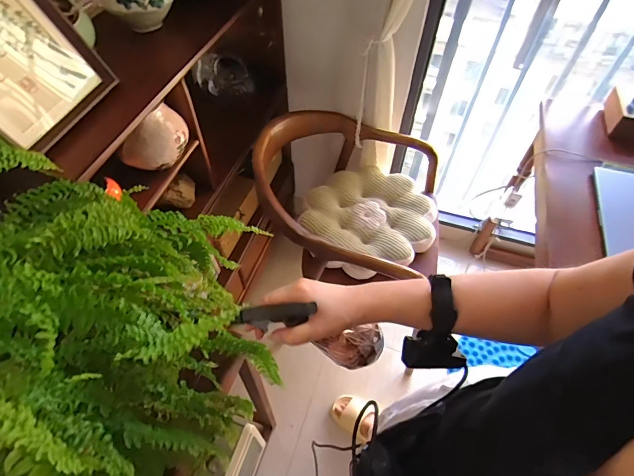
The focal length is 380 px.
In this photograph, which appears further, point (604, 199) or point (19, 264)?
point (604, 199)

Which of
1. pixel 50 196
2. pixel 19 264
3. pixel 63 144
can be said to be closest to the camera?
pixel 19 264

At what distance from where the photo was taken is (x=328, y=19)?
1.053 meters

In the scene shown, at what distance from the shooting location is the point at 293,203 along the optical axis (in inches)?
66.30

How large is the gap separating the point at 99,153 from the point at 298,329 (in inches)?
20.64

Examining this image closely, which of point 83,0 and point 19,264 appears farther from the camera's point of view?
point 83,0

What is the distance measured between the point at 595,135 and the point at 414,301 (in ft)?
2.969

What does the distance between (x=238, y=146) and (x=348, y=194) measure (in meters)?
0.408

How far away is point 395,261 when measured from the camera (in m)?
1.117

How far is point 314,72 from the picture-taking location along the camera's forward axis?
1.198 meters

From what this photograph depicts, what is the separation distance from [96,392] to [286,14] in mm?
1077

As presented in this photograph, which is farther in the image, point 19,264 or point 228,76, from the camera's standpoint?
point 228,76

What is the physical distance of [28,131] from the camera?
578 millimetres

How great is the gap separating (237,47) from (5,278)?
0.922 m

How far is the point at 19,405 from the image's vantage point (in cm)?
29.7

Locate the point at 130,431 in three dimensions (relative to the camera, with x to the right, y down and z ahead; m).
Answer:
(-0.181, 0.187, 0.369)

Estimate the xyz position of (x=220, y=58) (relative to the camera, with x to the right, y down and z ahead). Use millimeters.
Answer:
(-287, -535, 1139)

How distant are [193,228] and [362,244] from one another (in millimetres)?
707

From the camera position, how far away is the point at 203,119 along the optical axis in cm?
123.4

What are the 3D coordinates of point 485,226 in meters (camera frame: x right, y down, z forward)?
(0.654, -0.044, 1.479)

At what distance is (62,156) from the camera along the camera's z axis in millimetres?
631

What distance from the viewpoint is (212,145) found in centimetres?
127.1

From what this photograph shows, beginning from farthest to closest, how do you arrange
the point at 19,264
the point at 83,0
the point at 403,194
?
1. the point at 403,194
2. the point at 83,0
3. the point at 19,264
